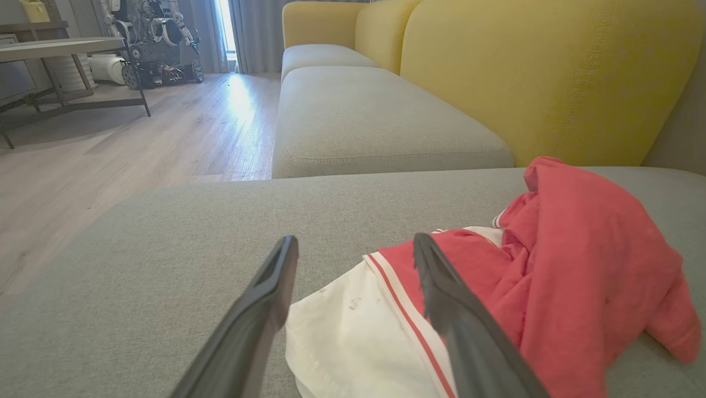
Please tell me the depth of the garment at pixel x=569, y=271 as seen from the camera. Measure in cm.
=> It's about 20.0 centimeters away.
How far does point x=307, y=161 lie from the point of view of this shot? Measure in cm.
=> Roughly 61.1 centimeters.
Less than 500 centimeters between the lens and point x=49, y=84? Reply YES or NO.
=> YES
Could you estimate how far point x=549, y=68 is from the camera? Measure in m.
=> Maybe 0.638 meters.
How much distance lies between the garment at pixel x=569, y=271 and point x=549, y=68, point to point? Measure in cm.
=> I get 61.7 centimeters.
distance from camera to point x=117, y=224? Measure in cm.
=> Approximately 35.0 centimeters.
